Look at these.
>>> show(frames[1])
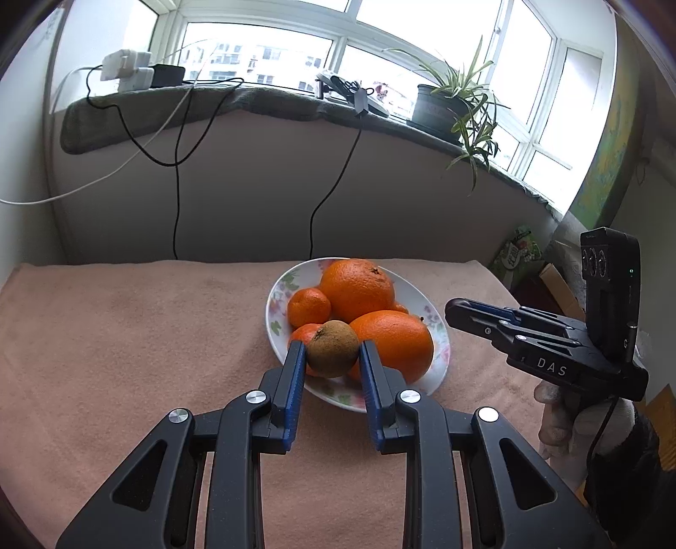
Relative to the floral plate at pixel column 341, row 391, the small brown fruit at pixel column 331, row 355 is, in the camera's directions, 0.7 centimetres left, 5.0 centimetres up and 6.9 centimetres back.
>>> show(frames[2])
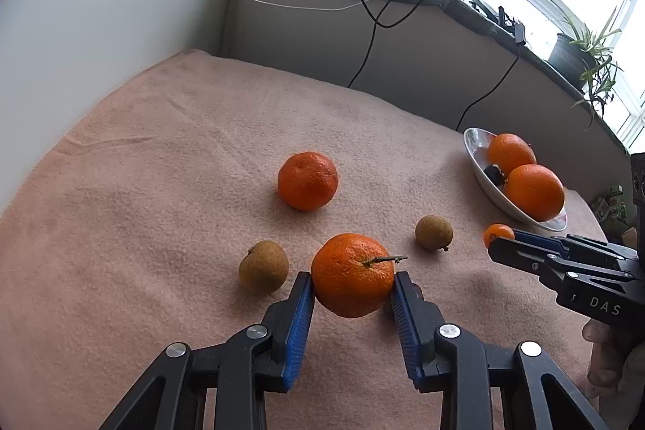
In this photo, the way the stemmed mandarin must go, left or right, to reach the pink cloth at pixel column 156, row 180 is left.
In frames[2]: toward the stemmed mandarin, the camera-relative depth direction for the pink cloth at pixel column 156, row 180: closer
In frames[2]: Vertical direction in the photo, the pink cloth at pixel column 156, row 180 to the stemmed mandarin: down.
